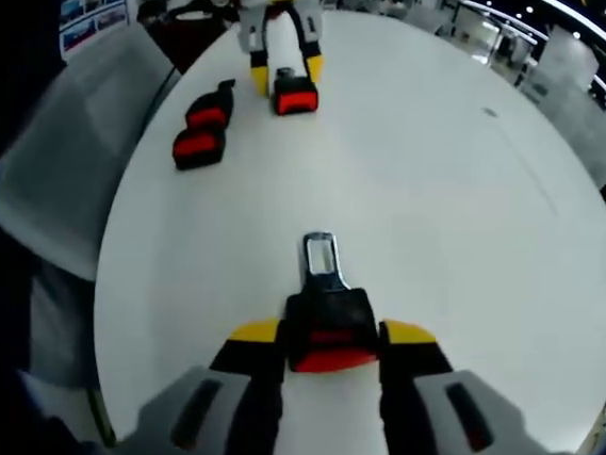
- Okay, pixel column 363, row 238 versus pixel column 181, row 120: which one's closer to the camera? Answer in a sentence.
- Pixel column 363, row 238 is nearer.
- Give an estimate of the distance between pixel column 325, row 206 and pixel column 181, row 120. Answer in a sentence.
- My estimate is 24.0 cm.
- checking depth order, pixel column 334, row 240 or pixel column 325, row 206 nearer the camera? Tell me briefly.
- Pixel column 334, row 240, it seems.
